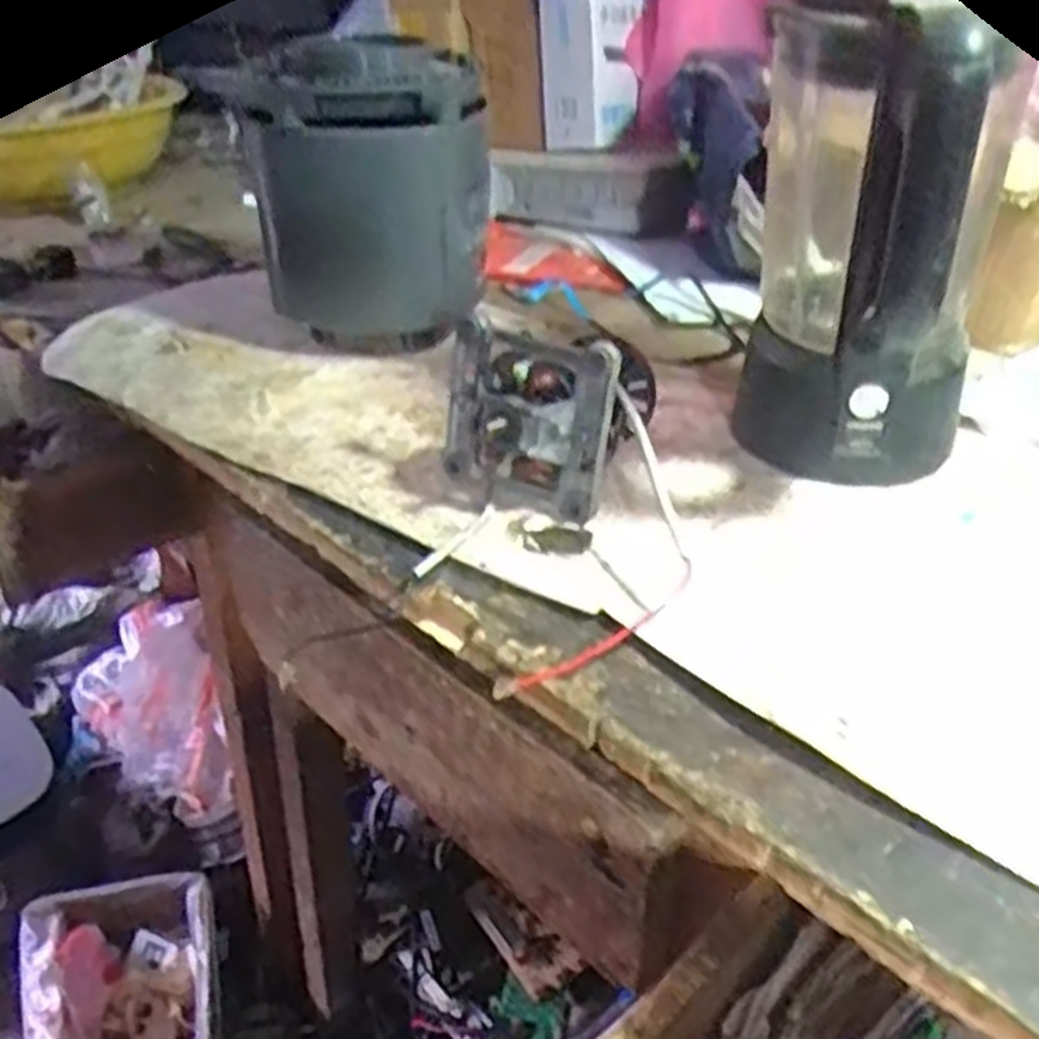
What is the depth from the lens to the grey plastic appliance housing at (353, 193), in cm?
73.5
